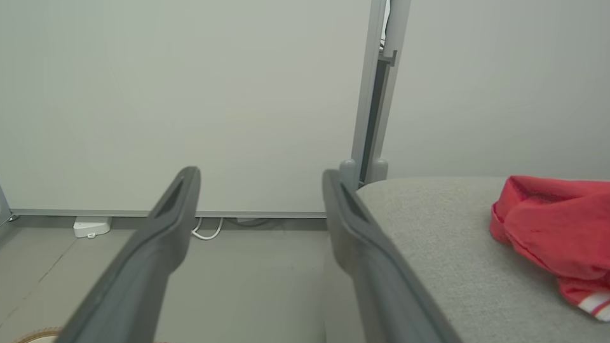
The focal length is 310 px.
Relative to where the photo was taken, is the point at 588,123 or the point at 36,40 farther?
the point at 588,123

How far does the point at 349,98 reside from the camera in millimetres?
723

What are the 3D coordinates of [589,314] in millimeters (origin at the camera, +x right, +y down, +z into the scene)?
(228, 115, 268)

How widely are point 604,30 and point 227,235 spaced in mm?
1004

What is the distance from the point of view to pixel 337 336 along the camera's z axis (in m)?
0.415

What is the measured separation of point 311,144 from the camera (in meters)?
0.768

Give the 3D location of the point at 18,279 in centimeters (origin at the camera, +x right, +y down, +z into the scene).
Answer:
(-69.2, 26.6, 65.7)

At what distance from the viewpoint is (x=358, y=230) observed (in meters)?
0.081

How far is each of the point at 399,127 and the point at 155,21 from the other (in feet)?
1.959

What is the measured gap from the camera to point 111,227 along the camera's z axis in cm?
85.2

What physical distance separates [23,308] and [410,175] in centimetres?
96.2

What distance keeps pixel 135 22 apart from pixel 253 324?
674mm

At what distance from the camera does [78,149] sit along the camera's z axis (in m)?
0.705

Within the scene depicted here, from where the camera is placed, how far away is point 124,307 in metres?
0.058

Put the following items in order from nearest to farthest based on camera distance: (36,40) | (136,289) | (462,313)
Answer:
1. (136,289)
2. (462,313)
3. (36,40)

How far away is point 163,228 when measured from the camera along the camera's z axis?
0.075m

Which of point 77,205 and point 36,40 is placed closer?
point 36,40

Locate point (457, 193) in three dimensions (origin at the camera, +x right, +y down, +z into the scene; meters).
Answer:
(0.205, 0.030, 0.449)

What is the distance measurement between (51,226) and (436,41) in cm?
113.3

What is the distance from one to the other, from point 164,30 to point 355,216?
67.8 cm

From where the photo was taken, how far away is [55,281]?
66.7cm

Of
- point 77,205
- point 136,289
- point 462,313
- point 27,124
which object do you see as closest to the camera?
point 136,289

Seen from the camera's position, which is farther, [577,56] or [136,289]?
[577,56]
